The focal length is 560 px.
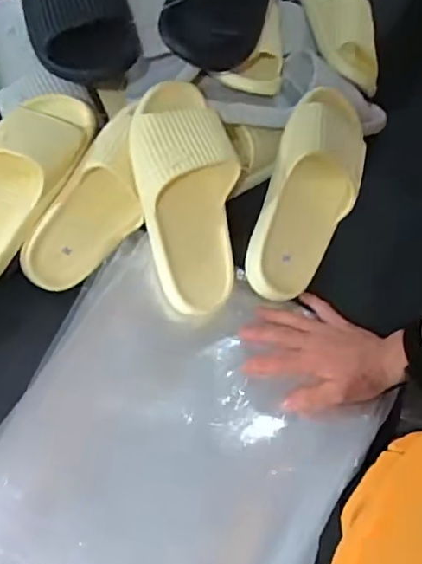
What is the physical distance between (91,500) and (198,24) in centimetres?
51.5

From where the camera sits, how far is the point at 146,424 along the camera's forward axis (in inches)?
20.81

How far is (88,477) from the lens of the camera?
0.50 m

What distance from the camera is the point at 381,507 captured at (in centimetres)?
29.5

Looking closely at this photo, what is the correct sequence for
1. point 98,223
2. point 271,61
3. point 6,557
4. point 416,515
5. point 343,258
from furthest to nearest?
point 343,258 > point 271,61 > point 98,223 > point 6,557 > point 416,515

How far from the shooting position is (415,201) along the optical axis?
86.3 centimetres

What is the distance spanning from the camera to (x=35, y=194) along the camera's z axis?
1.938 ft

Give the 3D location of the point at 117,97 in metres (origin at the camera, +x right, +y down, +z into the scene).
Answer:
(-0.121, -0.239, 0.711)

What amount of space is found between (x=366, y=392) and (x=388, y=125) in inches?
13.98

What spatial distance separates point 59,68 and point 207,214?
0.25 meters

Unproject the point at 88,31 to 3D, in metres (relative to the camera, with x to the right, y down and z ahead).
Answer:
(-0.138, -0.282, 0.616)

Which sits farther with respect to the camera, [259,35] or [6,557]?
[259,35]

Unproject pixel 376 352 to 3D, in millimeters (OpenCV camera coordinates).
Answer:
(158, 67, 548)

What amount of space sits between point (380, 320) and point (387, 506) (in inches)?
30.51

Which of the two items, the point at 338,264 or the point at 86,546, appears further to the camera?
the point at 338,264

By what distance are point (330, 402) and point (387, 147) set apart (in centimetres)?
37.1

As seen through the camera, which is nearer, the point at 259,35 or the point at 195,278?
the point at 195,278

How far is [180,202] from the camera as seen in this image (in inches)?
23.48

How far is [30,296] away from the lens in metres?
0.61

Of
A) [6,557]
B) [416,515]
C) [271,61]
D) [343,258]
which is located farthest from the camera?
[343,258]

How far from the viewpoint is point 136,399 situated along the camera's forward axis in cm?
53.6

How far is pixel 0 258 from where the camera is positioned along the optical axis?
0.59m

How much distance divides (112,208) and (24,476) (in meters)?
0.28
